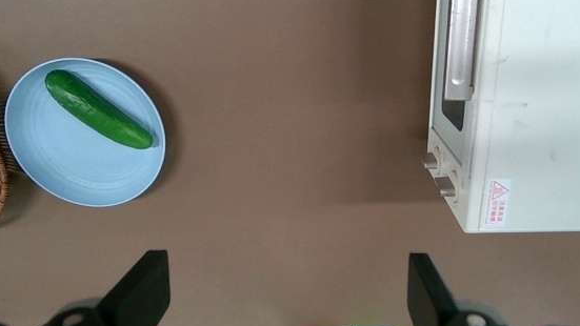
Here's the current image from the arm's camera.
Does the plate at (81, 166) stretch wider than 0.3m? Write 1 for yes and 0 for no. 0
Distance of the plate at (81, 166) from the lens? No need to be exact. Approx. 0.60m.
